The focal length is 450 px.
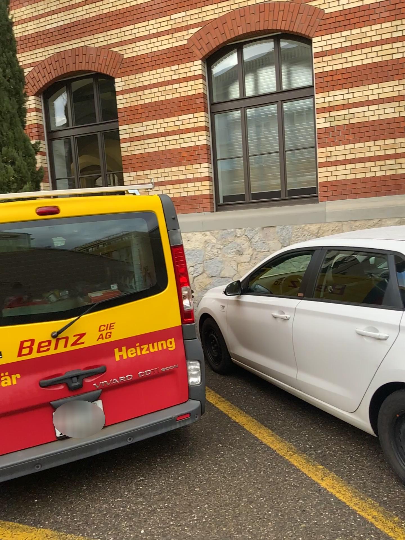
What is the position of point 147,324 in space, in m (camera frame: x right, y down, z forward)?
(-0.36, 0.40, 2.97)

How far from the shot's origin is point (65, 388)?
2760 millimetres

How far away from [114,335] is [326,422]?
5.87 ft

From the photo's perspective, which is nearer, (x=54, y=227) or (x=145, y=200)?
(x=54, y=227)

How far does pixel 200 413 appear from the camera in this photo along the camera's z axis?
3.68 m

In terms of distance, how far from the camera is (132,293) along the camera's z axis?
9.56ft

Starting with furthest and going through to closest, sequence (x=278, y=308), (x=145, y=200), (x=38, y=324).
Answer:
(x=278, y=308) > (x=145, y=200) > (x=38, y=324)

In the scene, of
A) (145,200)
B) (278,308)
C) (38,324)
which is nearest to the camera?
(38,324)

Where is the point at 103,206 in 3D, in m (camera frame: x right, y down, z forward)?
(-0.63, -0.37, 2.89)

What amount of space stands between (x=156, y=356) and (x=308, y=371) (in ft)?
3.84

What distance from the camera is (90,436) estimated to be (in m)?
2.78

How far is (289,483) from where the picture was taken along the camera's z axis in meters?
2.72

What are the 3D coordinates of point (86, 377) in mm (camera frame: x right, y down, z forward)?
(-720, 710, 2811)

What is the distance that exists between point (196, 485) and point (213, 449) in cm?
44

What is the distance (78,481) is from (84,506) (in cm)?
28

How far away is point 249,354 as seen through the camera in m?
4.18

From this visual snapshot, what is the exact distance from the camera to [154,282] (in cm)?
299

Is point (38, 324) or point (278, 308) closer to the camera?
point (38, 324)

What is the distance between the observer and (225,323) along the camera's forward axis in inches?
174

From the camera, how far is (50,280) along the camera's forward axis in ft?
8.92

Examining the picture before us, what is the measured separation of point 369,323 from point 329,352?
43cm

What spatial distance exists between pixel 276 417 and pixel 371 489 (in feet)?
3.56
